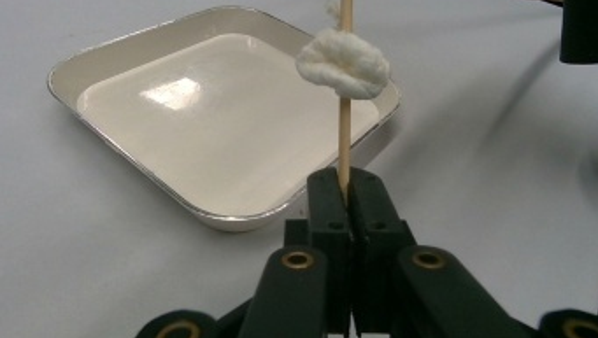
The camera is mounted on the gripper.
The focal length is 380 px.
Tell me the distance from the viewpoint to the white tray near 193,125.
I'd estimate 206 mm.
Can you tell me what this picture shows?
A black gripper holds a thin wooden stick with a soft, puffy white piece on it, near a shallow white tray on a pale surface.
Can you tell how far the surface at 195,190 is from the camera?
Approximately 176 mm.
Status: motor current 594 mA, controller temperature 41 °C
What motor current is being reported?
The reported motor current is 594 mA.
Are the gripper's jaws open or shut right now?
The jaws are closed.
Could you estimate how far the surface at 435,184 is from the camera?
Approximately 202 mm.
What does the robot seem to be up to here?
Handling a stick with a soft white piece
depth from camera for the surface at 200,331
It's 57 mm away.
